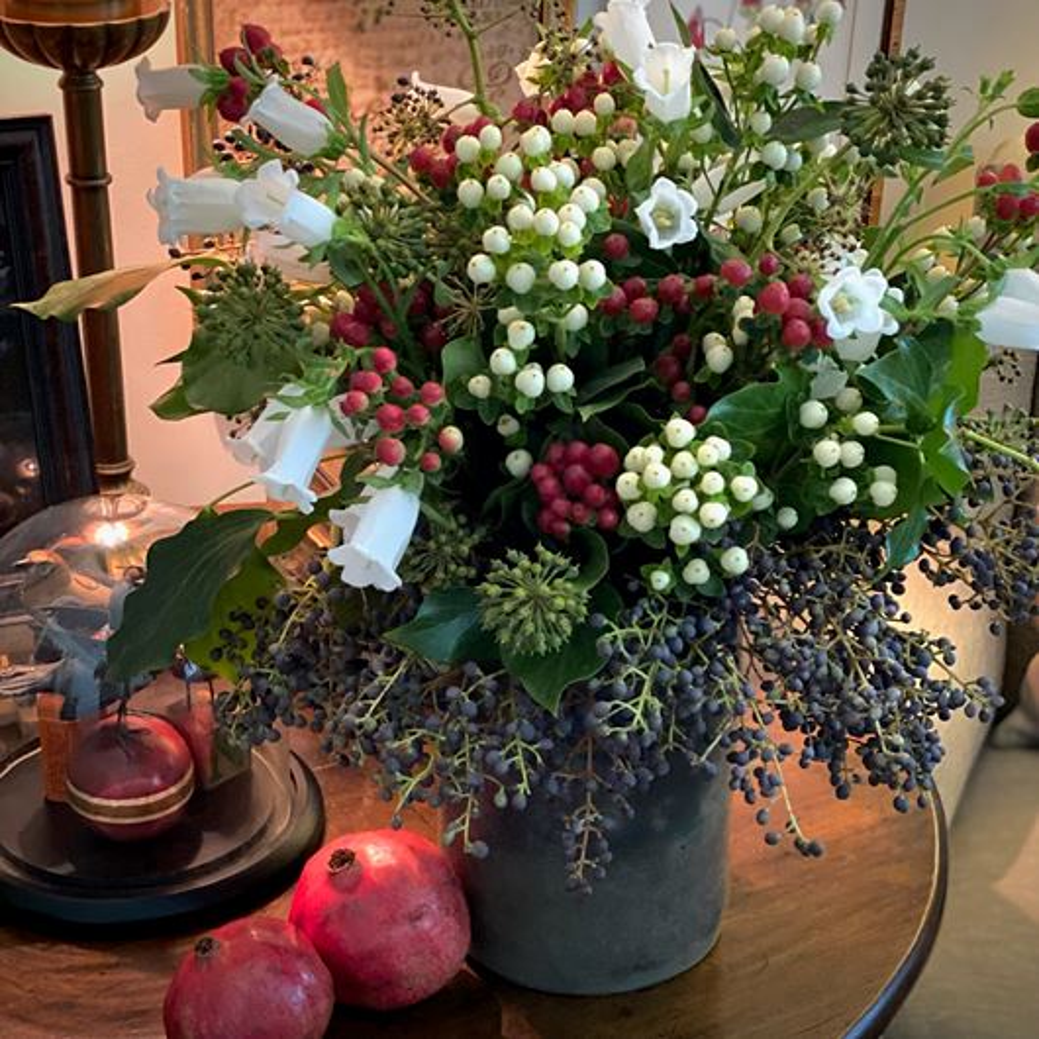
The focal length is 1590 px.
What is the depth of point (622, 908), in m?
0.91
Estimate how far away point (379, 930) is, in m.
0.90
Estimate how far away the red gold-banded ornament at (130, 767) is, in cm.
103.8
